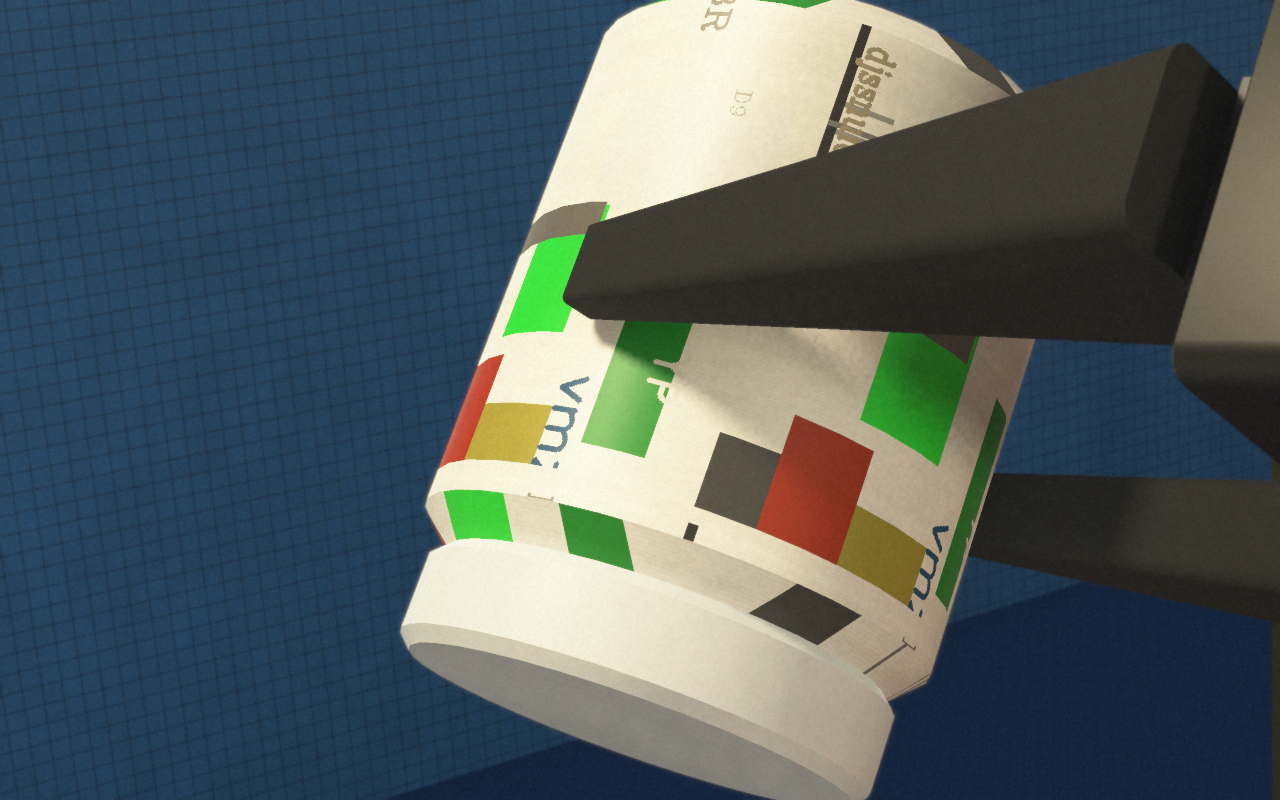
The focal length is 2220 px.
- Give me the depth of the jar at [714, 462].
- approximately 0.28 meters
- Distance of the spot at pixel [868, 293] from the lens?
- approximately 0.24 meters
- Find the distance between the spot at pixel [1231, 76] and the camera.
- approximately 3.17 meters
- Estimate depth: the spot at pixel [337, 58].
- approximately 2.44 meters
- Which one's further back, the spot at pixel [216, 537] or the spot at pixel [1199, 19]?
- the spot at pixel [1199, 19]
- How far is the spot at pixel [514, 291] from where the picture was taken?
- approximately 0.31 meters
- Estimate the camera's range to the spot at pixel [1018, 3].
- approximately 2.94 meters
